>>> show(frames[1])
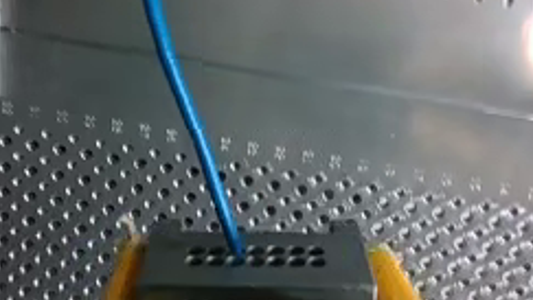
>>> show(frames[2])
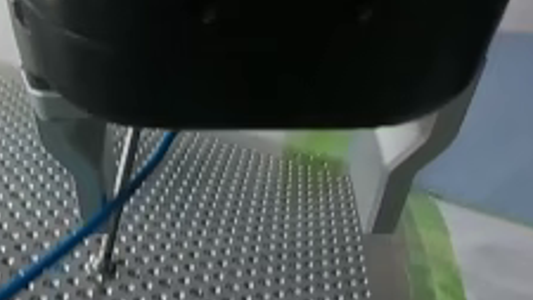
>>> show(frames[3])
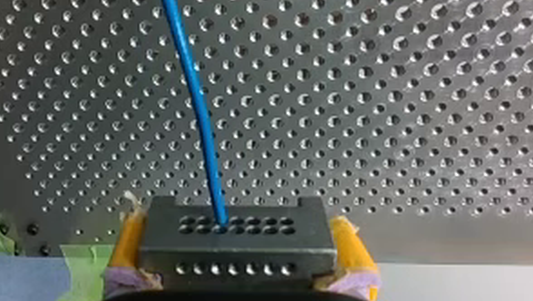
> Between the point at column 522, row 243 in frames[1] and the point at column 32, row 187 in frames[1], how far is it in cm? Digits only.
36.2
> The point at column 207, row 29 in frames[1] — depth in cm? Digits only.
45.0
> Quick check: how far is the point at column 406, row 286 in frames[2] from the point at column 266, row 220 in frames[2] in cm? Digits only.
11.7
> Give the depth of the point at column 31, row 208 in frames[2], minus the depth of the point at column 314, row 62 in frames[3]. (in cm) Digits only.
10.6
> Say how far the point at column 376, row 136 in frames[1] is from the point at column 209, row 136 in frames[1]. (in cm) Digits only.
11.8
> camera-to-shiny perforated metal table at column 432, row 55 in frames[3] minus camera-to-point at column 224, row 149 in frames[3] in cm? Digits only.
-6.1
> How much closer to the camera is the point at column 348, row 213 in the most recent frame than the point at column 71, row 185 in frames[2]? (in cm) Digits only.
7.4
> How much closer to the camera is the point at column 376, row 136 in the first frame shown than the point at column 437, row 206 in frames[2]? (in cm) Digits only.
28.3
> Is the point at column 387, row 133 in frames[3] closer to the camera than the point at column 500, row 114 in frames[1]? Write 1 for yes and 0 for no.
1
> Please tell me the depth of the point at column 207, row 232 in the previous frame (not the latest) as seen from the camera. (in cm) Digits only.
51.6
